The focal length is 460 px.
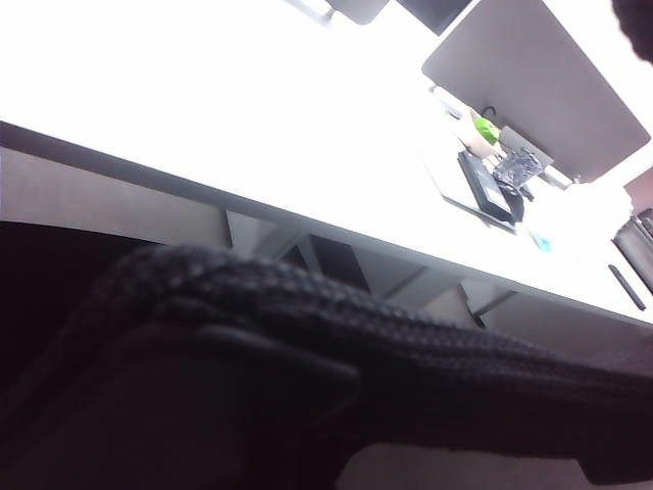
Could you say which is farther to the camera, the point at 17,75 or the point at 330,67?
the point at 330,67

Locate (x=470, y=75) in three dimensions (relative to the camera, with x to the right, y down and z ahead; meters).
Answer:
(0.417, -0.526, 1.429)

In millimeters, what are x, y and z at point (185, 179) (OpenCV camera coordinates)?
(-140, -63, 433)

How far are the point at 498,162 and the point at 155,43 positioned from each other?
1.077 metres

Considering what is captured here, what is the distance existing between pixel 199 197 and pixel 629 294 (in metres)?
1.574

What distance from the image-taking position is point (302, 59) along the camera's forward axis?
83.5 cm

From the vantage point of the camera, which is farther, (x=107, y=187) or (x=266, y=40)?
(x=107, y=187)

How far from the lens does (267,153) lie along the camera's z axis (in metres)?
0.556

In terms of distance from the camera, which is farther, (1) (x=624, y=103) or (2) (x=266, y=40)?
(1) (x=624, y=103)

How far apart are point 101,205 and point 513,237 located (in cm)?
113.7

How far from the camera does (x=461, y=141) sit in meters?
1.284

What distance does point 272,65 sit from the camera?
0.725 metres

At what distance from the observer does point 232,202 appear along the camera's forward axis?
47.2cm

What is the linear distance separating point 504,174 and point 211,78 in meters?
0.920

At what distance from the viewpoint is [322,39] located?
3.264 feet

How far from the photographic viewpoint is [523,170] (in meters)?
1.244

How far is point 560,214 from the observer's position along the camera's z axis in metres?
1.604

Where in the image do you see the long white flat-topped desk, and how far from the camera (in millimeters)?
(205,111), 521 millimeters
